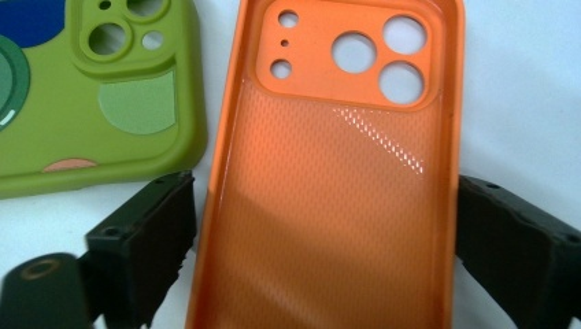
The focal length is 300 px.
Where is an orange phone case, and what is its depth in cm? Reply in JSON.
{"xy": [329, 170], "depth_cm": 8.9}
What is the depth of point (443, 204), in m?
0.084
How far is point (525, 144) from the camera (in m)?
0.101
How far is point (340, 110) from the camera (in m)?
0.092
